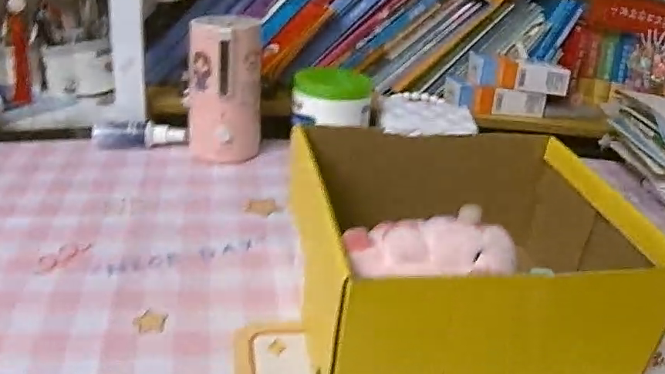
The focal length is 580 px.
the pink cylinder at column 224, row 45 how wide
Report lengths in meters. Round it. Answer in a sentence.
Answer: The pink cylinder at column 224, row 45 is roughly 0.08 meters across.
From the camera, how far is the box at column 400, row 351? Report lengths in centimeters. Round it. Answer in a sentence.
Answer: The box at column 400, row 351 lies at roughly 31 centimeters from the camera.
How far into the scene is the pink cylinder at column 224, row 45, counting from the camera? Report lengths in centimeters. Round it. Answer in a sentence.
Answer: The pink cylinder at column 224, row 45 appears at a camera distance of 59 centimeters.
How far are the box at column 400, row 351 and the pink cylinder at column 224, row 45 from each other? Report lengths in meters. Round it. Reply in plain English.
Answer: Straight-line distance, the box at column 400, row 351 to the pink cylinder at column 224, row 45: 0.41 meters.
